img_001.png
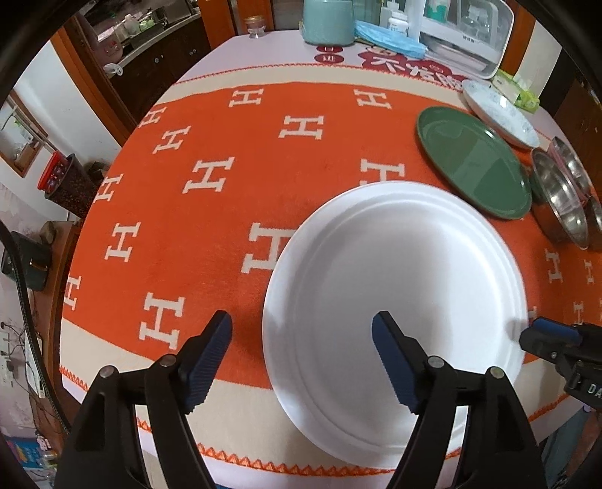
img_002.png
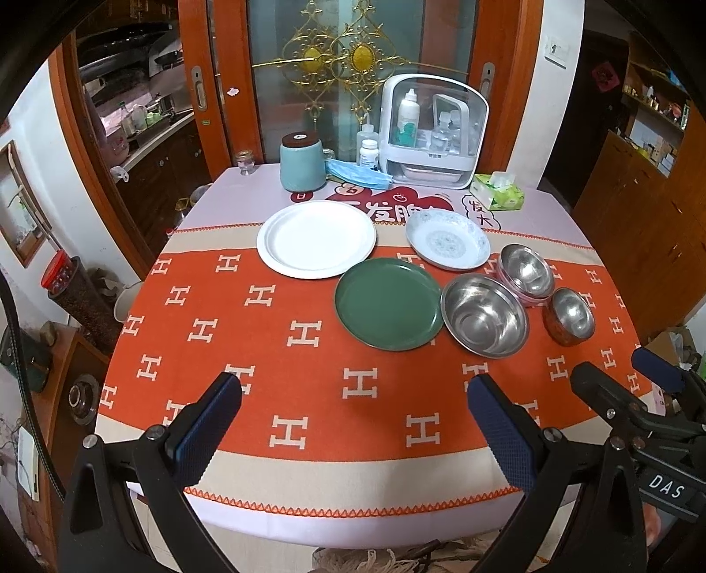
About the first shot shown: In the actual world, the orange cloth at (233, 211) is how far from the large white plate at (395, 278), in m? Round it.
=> About 0.15 meters
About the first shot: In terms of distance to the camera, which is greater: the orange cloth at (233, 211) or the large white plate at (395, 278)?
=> The orange cloth
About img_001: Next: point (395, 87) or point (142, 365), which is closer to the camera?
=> Point (142, 365)
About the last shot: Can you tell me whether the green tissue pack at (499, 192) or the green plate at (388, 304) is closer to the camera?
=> The green plate
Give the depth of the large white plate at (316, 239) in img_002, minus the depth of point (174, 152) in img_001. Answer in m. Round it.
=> 0.29 meters
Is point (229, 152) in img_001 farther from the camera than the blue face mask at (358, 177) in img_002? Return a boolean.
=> False
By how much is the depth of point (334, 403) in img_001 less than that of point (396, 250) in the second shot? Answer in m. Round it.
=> 0.38 meters
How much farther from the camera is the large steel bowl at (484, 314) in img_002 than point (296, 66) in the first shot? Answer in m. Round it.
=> 0.12 meters
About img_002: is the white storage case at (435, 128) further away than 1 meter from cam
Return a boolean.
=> False
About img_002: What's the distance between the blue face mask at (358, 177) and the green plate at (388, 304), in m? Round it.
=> About 0.38 meters
